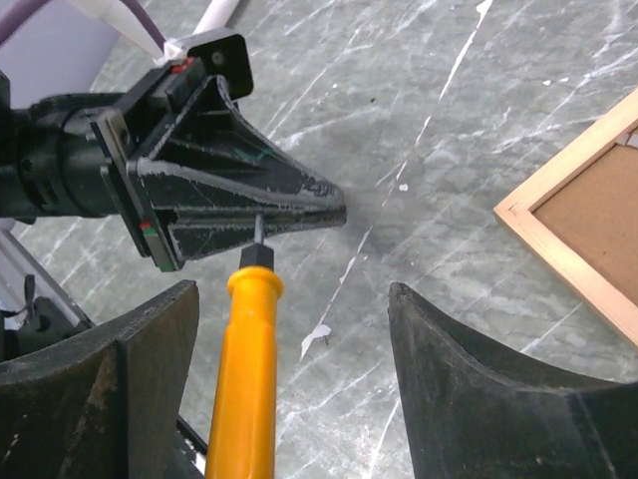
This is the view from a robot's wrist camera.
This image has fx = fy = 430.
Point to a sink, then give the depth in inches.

There isn't a sink in this view.

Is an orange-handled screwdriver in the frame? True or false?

True.

